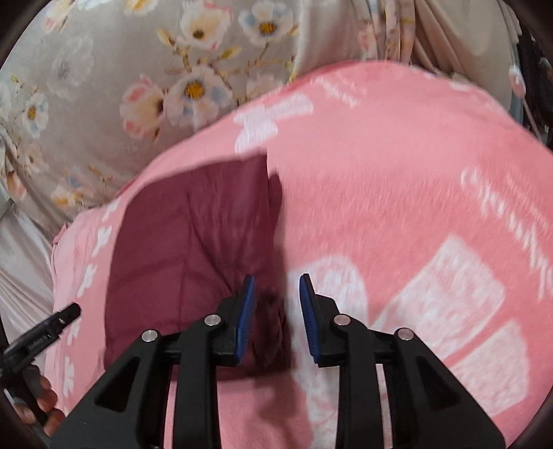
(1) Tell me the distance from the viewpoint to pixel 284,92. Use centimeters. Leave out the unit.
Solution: 58.1
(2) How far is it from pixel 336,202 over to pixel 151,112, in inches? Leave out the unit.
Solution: 24.4
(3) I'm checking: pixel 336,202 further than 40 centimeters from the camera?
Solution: no
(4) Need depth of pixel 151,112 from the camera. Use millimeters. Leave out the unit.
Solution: 508
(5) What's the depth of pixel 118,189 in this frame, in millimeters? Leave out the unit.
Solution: 662
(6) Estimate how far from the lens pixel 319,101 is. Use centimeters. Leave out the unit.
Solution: 46.0
